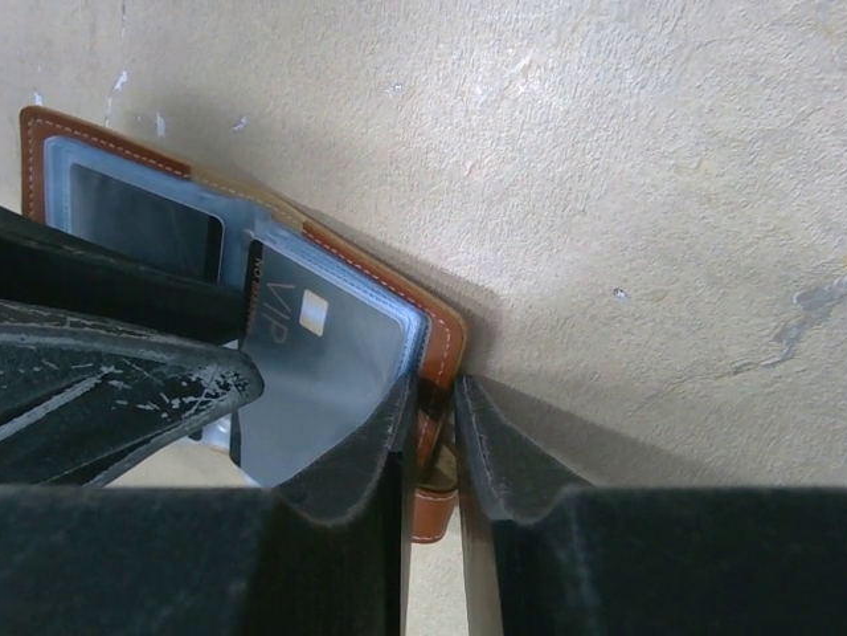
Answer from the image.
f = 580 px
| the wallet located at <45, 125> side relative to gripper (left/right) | left |
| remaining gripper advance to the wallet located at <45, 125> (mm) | 72 |
